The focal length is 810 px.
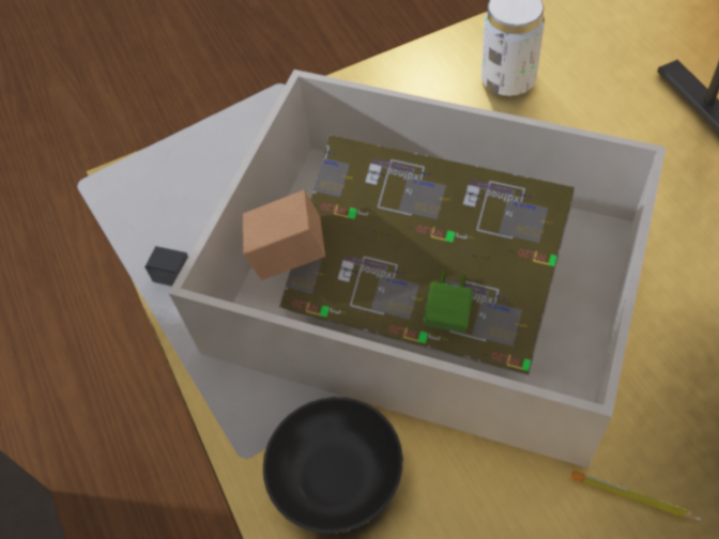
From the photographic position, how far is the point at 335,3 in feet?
7.40

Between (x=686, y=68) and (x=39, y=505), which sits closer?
(x=686, y=68)

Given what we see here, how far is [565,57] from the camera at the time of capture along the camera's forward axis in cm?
104.1

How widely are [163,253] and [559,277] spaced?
423 millimetres

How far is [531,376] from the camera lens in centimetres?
79.4

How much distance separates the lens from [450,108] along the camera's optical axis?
84.3 cm

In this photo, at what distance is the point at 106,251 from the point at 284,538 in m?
1.25

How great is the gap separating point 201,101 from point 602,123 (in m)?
1.33

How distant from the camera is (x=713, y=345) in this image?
80.0cm

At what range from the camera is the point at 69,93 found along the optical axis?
2.13 m

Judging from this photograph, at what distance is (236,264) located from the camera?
854mm

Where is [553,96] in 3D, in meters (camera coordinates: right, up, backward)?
(0.243, 0.216, -1.004)

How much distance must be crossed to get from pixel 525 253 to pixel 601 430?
0.583 ft

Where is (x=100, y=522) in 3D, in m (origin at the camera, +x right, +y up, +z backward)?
(-0.473, -0.462, -1.503)

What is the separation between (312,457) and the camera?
76.7 cm

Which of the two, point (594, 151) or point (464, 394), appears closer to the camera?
point (464, 394)

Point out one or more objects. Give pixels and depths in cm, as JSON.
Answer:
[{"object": "pencil", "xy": [632, 495], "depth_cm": 71.8}, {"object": "block", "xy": [165, 265], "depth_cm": 86.6}, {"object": "box", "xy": [424, 235], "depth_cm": 77.8}, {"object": "bowl", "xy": [333, 464], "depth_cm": 76.2}]

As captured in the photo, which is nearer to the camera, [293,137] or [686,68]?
[293,137]
